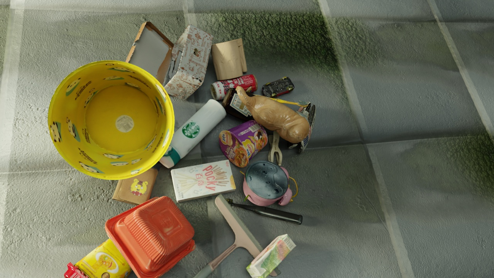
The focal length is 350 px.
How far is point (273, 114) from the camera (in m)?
0.905
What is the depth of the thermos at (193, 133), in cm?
94.9
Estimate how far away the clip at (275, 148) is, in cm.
100.1
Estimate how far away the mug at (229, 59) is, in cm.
105.5
